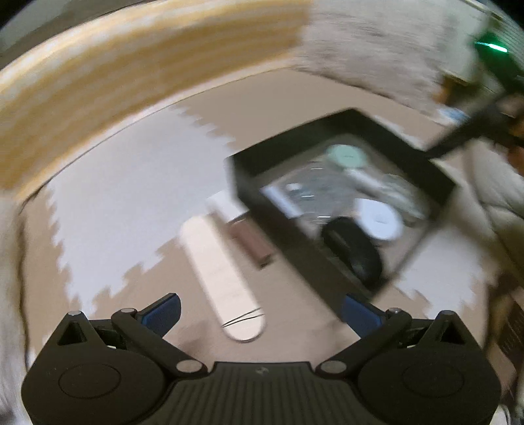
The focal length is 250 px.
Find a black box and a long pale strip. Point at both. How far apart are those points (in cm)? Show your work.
Black box: pixel (331, 282), depth ≈ 18.7 cm
Long pale strip: pixel (239, 313), depth ≈ 19.8 cm
Gap in the image plane ≈ 8.0 cm
Depth gap = 19.8 - 18.7 = 1.1 cm
Straight-line distance = √(gap in the image plane² + depth gap²) = √(8.0² + 1.1²) = 8.1 cm
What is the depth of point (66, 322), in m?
0.07
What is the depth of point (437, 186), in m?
0.24
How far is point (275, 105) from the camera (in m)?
0.40
